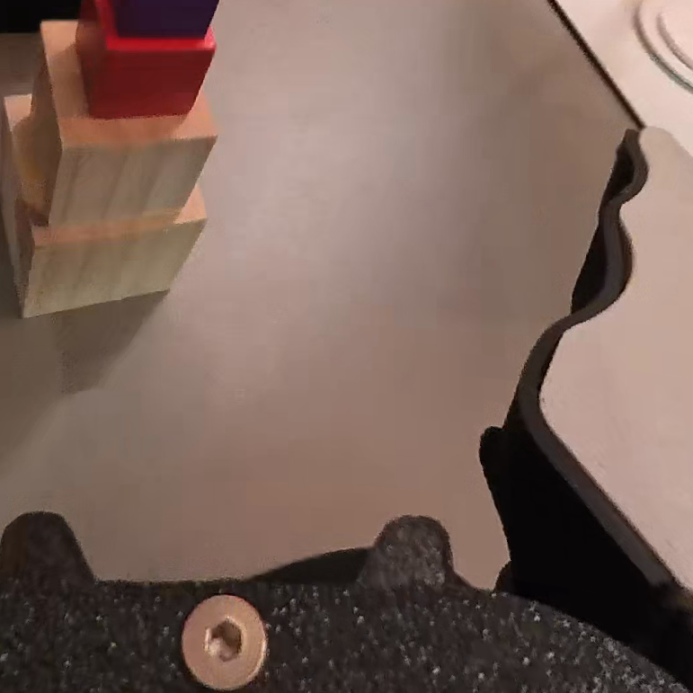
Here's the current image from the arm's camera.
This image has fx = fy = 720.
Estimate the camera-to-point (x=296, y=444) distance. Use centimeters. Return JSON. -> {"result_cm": 24.9}
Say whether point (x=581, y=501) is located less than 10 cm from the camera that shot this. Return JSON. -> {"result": true}
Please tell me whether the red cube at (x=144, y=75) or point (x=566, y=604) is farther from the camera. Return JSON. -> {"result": "red cube at (x=144, y=75)"}
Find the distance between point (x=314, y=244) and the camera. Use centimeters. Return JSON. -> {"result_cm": 27.8}
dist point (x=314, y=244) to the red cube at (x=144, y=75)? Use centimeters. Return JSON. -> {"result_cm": 13.8}
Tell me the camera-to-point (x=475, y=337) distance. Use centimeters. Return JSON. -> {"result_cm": 29.4}
